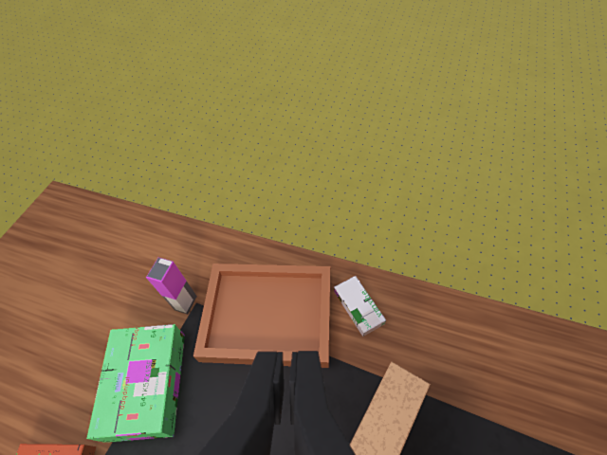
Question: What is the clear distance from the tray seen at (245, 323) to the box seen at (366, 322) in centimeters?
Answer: About 0.4 centimetres.

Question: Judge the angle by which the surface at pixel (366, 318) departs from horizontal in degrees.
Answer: About 0°.

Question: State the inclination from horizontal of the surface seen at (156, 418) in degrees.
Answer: About 0°.

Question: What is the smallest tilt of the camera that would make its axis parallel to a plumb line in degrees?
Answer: About 34°.

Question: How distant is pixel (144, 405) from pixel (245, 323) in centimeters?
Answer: About 11.1 centimetres.

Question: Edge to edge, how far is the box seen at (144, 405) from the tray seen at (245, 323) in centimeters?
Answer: About 1.7 centimetres.

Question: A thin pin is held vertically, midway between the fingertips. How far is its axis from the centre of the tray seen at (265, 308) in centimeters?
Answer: About 12.4 centimetres.

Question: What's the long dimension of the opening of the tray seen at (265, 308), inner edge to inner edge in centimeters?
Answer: About 10.8 centimetres.

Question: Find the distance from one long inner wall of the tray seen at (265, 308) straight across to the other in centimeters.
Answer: About 8.1 centimetres.

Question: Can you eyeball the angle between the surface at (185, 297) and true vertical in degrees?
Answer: About 0°.

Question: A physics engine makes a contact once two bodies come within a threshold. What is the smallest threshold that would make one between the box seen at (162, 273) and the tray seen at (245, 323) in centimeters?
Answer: About 1.7 centimetres.

